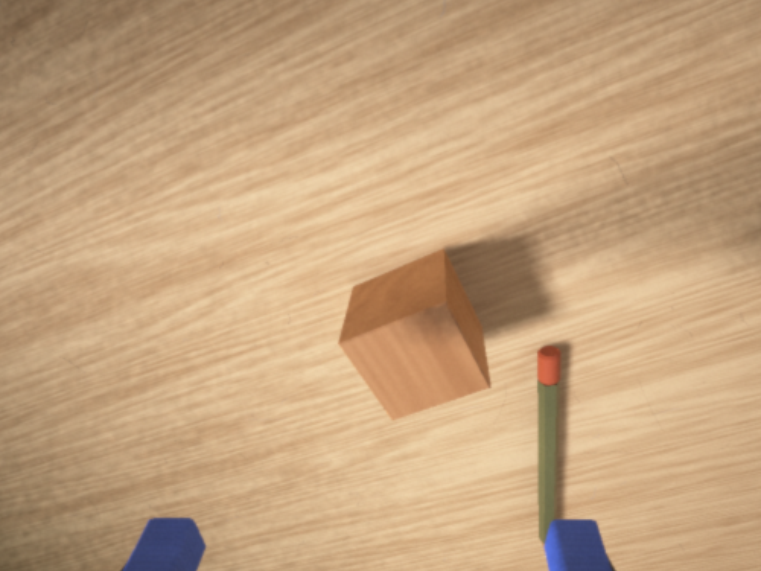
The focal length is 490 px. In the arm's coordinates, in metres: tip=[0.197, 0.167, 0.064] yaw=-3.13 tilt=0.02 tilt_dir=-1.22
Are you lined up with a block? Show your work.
Block: pixel (416, 337)
Where the gripper would land: (393, 348)
Error right in the image ≈ 0.007 m
Error up in the image ≈ 0.005 m
Image right, in the arm's axes = (cos(yaw), sin(yaw)) = (cos(-3.13), sin(-3.13)) = (-1.000, -0.012)
Image up, in the arm's axes = (-sin(yaw), cos(yaw)) = (0.012, -1.000)
Move = error right × image right + error up × image up = 0.007 × (-1.000, -0.012) + 0.005 × (0.012, -1.000) = (-0.007, -0.005) m
Goal = tip + move = (0.197, 0.167) + (-0.007, -0.005) = (0.190, 0.162) m
Distance to move = √((-0.007)² + (-0.005)²) = 0.009 m
Lined up (within 0.02 m)? 0.009 < 0.02, so yes
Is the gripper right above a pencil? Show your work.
Pencil: pixel (548, 434)
Where the gripper would land: (393, 348)
Error right in the image ≈ 0.061 m
Error up in the image ≈ -0.066 m
Image right, in the arm's axes = (cos(yaw), sin(yaw)) = (cos(-3.13), sin(-3.13)) = (-1.000, -0.012)
Image up, in the arm's axes = (-sin(yaw), cos(yaw)) = (0.012, -1.000)
Move = error right × image right + error up × image up = 0.061 × (-1.000, -0.012) + (-0.066) × (0.012, -1.000) = (-0.062, 0.065) m
Goal = tip + move = (0.197, 0.167) + (-0.062, 0.065) = (0.135, 0.232) m
Distance to move = √((-0.062)² + 0.065²) = 0.090 m
Lined up (within 0.02 m)? 0.090 ≥ 0.02, so no
